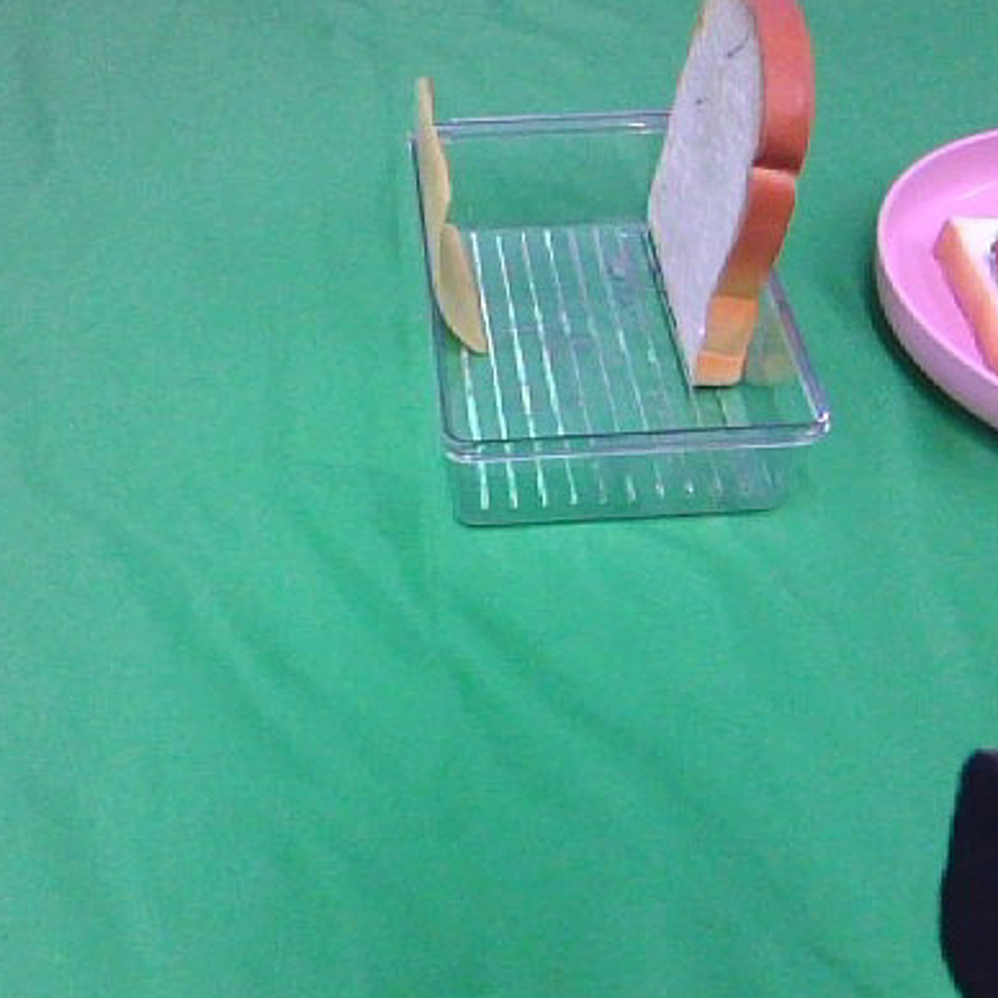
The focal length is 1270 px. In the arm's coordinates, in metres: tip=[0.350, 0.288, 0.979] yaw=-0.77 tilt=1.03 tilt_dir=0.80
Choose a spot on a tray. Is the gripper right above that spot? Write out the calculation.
Tray: at (518, 441)
Where the gripper would land: below the picture
Gap right in the picture ≈ 0.035 m
Gap up in the picture ≈ 0.244 m
Picture right, in the arm's axes = (cos(yaw), sin(yaw)) = (cos(-0.77), sin(-0.77)) = (0.718, -0.696)
Picture up, in the arm's axes = (-sin(yaw), cos(yaw)) = (0.696, 0.718)
Move = gap right × picture right + gap up × picture up = 0.035 × (0.718, -0.696) + 0.244 × (0.696, 0.718) = (0.195, 0.151) m
Goal = tip + move = (0.350, 0.288) + (0.195, 0.151) = (0.545, 0.439) m
Length of the move = √(0.195² + 0.151²) = 0.247 m
Lined up (within 0.02 m)? 0.247 ≥ 0.02, so no
